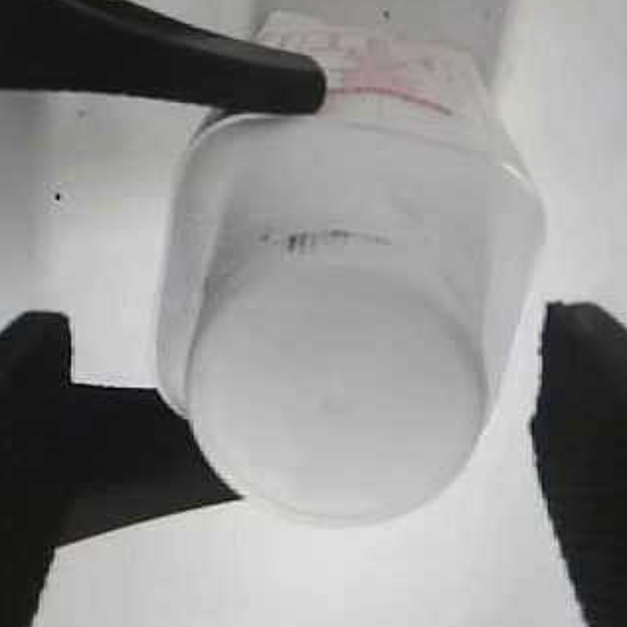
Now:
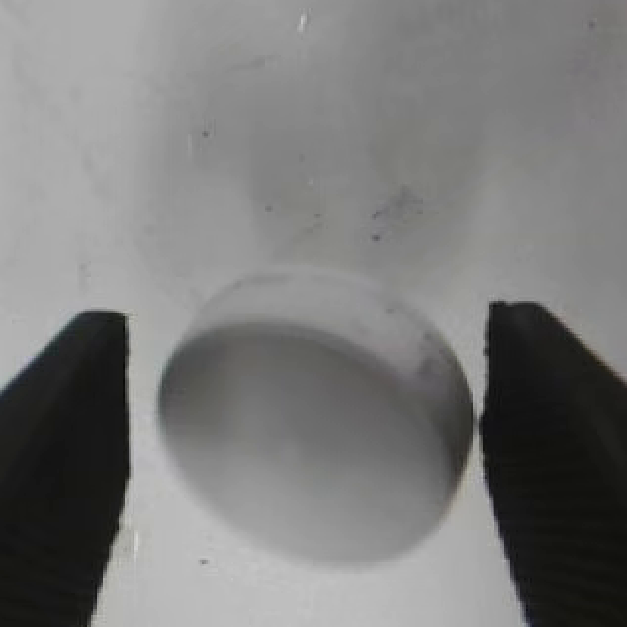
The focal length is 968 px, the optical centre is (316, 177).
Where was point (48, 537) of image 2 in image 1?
on the gripper
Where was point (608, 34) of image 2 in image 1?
out of view
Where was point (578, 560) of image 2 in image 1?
on the gripper
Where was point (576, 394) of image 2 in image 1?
on the gripper
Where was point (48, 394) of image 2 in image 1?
on the gripper
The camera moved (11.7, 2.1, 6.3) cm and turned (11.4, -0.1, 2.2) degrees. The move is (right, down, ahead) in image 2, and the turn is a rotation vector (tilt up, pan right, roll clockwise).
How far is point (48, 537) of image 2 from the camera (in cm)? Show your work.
In image 1: it moves with the camera, so can't triangulate
Depth ≈ 8.9 cm
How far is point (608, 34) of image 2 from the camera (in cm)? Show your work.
In image 1: out of view, so can't triangulate
Depth ≈ 16.0 cm
